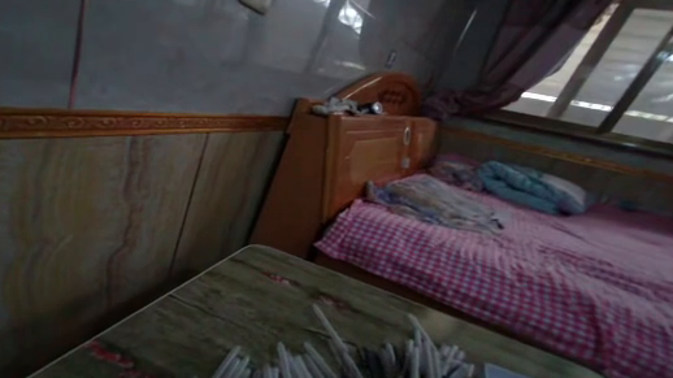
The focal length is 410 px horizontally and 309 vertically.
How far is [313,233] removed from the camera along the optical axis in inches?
44.93

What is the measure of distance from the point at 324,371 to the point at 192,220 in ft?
1.714

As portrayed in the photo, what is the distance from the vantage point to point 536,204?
209.0cm

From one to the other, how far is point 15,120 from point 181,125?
29.6 centimetres

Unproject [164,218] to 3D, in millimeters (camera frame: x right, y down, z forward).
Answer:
(-358, 82, 801)

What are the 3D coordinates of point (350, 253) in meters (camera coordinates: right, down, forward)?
(0.026, 0.214, 1.052)

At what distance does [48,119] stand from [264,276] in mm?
504

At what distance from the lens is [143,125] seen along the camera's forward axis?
0.619m

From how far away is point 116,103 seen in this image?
55.1 centimetres

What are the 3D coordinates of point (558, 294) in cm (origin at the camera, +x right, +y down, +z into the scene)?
(45.7, 29.9, 99.8)

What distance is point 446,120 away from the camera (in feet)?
8.474

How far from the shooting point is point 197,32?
0.630 m

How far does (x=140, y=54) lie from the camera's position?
0.547m

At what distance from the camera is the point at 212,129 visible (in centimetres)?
79.8

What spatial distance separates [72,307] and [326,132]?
0.761 meters

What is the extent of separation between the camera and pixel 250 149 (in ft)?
3.265

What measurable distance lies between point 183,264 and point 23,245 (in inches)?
17.90
